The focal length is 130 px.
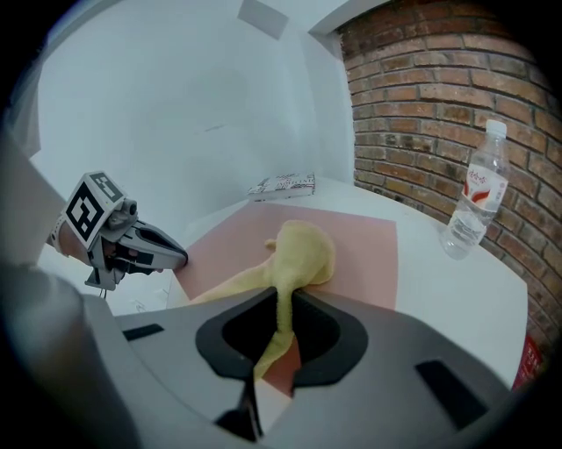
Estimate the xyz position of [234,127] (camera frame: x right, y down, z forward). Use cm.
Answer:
(-20.0, -40.3, 47.0)

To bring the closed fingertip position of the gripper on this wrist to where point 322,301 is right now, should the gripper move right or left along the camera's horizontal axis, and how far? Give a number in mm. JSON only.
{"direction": "right", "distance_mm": 33}

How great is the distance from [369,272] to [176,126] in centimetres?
71.3

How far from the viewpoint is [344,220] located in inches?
7.70

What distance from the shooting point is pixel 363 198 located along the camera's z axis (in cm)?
35.1

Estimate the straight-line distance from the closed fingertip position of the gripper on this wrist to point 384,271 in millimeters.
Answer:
115

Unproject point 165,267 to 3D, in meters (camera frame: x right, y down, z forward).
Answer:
(-0.175, 0.065, 0.155)

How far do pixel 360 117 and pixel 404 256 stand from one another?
0.59 m

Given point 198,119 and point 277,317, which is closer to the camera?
point 277,317

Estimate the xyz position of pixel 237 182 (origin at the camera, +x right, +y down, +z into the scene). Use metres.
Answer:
(-0.205, -0.186, 0.576)

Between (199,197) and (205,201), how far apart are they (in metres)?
0.03

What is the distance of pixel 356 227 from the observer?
0.583 ft

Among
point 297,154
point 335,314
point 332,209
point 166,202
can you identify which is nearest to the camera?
point 335,314

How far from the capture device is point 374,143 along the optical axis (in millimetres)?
443

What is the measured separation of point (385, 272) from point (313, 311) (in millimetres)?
98

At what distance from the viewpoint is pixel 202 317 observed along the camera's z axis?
0.05 metres

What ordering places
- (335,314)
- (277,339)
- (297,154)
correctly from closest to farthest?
(335,314) < (277,339) < (297,154)

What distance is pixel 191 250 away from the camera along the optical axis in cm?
21.0

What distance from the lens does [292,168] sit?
0.66m

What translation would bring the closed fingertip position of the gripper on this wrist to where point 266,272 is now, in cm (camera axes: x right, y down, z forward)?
(-0.8, -0.8, 1.2)

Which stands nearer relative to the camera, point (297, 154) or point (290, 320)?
point (290, 320)

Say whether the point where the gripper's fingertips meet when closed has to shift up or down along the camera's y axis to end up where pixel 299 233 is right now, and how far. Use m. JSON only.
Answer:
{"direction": "up", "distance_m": 0.043}

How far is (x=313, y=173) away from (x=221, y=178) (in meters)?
0.39

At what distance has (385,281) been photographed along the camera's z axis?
0.11 metres

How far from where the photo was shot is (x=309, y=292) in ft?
0.31

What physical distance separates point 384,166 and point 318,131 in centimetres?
31.1

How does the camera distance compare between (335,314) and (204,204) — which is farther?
(204,204)
